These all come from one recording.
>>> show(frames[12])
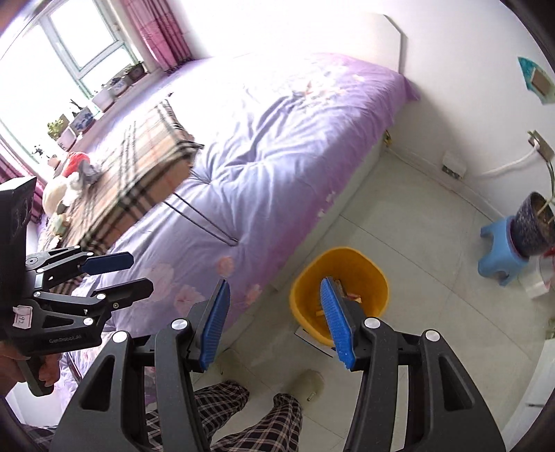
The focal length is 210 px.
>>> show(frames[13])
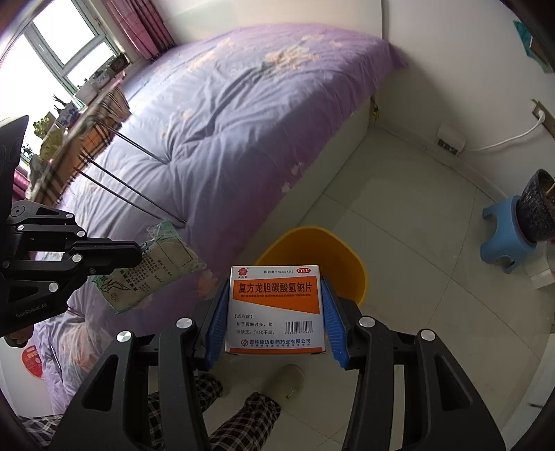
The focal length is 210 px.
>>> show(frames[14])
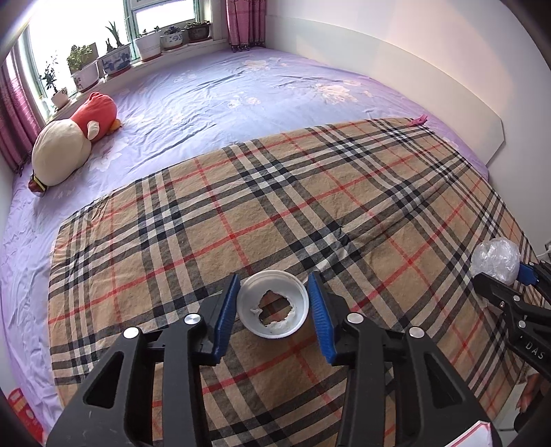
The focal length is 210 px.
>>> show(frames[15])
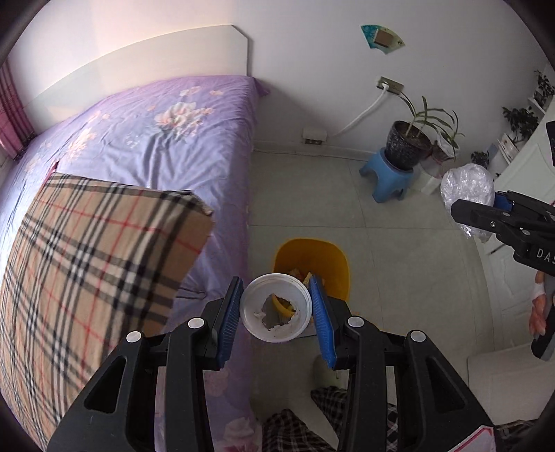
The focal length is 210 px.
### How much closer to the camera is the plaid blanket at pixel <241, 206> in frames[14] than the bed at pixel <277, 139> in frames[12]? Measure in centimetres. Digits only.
40.7

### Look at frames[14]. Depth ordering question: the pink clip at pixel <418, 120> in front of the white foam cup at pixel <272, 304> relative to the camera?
no

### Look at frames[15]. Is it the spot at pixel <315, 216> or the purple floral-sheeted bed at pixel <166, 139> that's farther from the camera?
spot at pixel <315, 216>

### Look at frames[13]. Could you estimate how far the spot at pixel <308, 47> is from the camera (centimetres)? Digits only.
55.1

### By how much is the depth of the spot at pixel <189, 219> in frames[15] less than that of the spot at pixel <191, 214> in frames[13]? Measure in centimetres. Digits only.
22.2

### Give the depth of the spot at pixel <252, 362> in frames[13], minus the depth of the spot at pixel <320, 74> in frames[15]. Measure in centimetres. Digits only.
-15.2

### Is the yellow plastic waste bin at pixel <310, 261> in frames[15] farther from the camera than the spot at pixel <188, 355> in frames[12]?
yes

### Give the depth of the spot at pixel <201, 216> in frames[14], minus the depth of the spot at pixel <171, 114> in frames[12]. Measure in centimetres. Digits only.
-14.9

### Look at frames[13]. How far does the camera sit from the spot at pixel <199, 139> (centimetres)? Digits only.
48.4

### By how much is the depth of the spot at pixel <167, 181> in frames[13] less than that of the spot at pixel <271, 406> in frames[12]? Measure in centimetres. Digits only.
19.3

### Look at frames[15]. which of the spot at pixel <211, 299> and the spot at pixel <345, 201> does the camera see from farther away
spot at pixel <345, 201>

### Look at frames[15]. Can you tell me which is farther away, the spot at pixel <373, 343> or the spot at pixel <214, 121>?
spot at pixel <214, 121>

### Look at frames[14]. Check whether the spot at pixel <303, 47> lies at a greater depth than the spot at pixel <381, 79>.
yes

